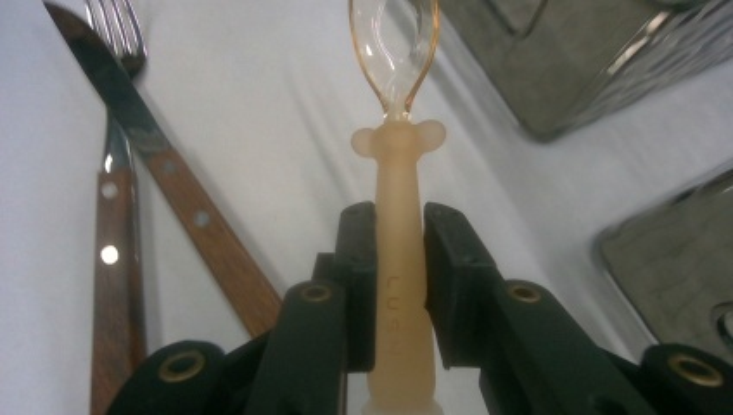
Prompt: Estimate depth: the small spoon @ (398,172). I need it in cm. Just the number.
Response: 9

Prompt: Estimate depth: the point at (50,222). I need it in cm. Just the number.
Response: 15

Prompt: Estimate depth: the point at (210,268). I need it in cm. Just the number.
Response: 14

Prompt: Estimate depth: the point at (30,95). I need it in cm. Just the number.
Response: 17

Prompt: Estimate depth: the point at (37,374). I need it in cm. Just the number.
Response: 14

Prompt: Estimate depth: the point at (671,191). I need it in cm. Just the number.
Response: 17

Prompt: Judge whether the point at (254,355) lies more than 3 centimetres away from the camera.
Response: yep

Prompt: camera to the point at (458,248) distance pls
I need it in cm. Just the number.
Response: 8

